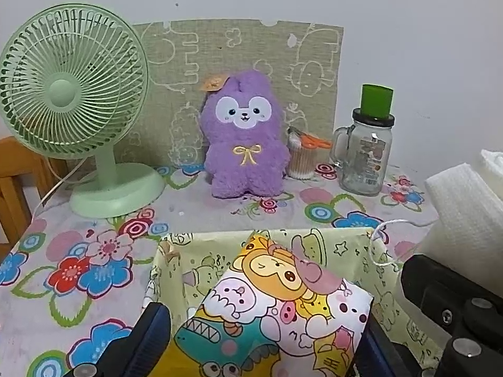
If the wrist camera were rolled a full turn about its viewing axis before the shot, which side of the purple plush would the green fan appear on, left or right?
left
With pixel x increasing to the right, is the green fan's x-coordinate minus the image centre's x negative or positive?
negative
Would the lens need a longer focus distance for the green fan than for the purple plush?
no
